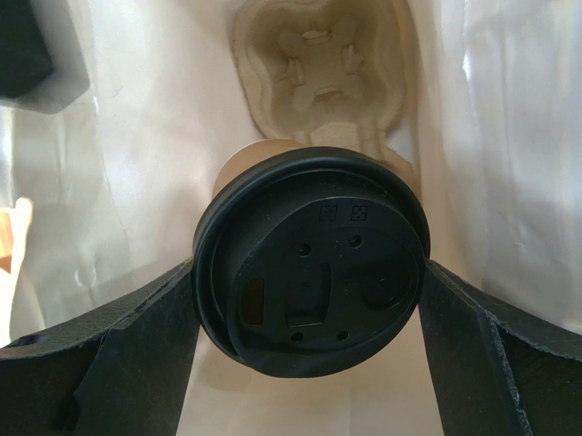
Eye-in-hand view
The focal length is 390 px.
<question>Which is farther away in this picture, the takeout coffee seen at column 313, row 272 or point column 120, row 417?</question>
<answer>The takeout coffee seen at column 313, row 272</answer>
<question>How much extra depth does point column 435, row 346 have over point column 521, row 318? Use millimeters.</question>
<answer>36 mm</answer>
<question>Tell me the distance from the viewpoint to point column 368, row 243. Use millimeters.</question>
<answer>124 mm</answer>
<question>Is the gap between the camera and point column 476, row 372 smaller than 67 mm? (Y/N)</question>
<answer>N</answer>
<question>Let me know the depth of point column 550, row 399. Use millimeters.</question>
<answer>63 mm</answer>
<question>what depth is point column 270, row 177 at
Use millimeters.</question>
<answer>122 mm</answer>
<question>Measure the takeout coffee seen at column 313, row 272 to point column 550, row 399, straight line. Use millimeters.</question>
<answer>72 mm</answer>
